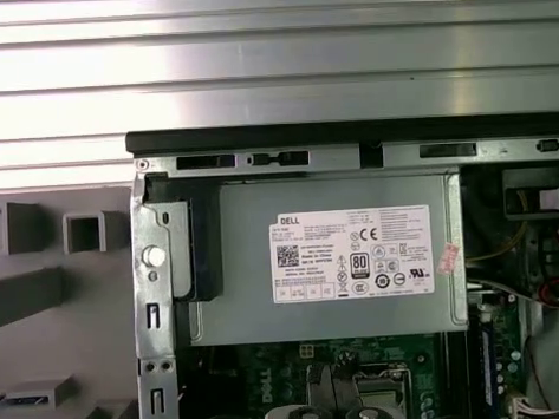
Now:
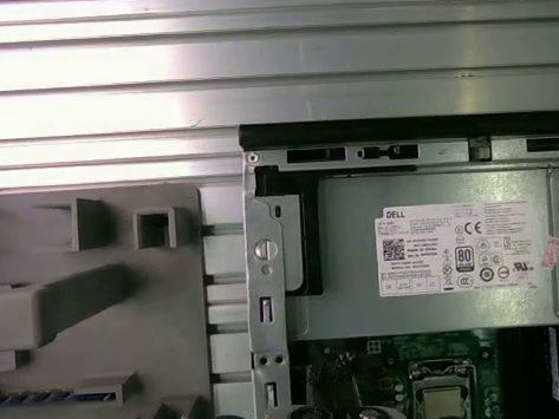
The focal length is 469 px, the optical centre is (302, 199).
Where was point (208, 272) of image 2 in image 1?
hidden
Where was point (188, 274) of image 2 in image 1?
[124, 277]
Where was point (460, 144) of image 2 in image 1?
[351, 151]
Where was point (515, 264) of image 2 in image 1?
[412, 271]
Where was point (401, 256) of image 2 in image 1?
[295, 263]
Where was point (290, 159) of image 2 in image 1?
[179, 166]
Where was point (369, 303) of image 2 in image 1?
[262, 310]
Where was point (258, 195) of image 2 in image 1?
[146, 202]
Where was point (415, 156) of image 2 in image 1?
[305, 162]
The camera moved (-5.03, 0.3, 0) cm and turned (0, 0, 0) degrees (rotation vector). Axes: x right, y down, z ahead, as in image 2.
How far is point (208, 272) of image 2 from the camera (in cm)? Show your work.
Same point in image 1: hidden, so can't triangulate
Depth ≈ 37.6 cm
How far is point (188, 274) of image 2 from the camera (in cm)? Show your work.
Same point in image 1: (124, 277)
Lens distortion: small
With the camera's turn undone = (124, 277) rotated by (0, 0, 0) degrees = (124, 277)
Parallax in x = 124 - 188 = -64 px
Pixels from centre = 124 - 302 = -178 px
Depth = (focal length * move right - pixels from centre * move ahead) / parallax = (469 * (-5.03) - (-178) * 0) / (-64) = (-2359.07 - 0) / (-64) = -2359.07 / (-64) = 36.9 cm
